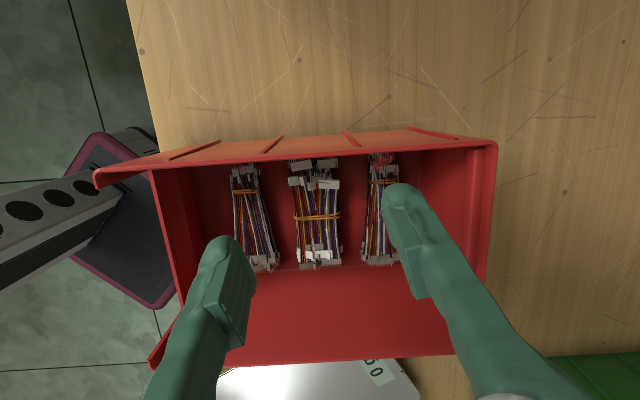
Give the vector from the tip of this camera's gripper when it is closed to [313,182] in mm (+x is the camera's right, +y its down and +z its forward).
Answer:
(-4, -34, 146)

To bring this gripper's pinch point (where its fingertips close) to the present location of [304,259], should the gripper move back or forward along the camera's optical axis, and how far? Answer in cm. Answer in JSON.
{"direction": "forward", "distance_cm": 17.0}

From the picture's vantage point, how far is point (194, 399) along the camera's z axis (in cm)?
7.9

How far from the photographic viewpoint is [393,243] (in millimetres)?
129

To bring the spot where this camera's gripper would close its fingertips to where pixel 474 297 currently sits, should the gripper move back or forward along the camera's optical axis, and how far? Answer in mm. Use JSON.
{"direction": "back", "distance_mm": 62}

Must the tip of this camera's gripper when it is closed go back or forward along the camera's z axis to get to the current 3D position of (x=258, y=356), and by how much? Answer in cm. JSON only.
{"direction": "forward", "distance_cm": 9.3}

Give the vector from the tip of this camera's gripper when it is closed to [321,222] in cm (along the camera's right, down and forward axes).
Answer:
(0.3, 0.4, 16.0)

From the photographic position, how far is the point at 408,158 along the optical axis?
11.79 inches

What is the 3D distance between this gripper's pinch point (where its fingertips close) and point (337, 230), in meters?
0.171

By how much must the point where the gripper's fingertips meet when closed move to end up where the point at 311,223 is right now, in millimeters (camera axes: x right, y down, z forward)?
(-6, 4, 160)

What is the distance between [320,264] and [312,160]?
10.3cm

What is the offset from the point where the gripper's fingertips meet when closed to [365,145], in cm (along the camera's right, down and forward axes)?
(3.0, -5.1, 5.8)

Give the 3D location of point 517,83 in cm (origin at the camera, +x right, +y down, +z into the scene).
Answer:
(18.0, -10.6, 28.3)

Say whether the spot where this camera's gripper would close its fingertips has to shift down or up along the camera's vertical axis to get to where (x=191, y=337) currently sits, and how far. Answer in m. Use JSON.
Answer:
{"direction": "down", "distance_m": 0.023}

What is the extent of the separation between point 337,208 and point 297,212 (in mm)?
38

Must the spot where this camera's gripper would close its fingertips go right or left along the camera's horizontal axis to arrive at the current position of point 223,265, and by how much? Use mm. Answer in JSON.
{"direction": "left", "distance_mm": 35}

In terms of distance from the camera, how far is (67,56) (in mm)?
951

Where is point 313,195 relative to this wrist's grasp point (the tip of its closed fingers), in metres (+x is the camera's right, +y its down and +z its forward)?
(-0.004, -0.022, 0.151)

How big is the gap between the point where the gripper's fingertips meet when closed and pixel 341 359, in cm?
13.0
